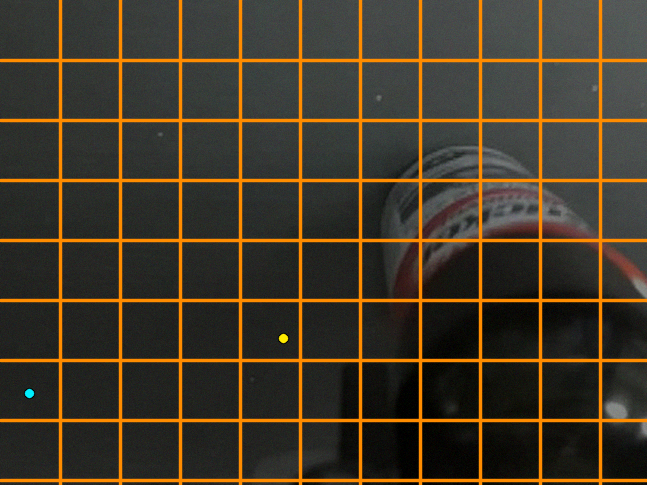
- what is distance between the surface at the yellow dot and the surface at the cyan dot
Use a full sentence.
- Between the surface at the yellow dot and the surface at the cyan dot, the distance is 8.6 centimeters.
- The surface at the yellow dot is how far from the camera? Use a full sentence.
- From the lens, the surface at the yellow dot is about 34.6 centimeters away.
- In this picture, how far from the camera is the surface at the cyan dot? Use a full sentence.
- From the viewpoint of this photo, the surface at the cyan dot is 35.5 centimeters away.
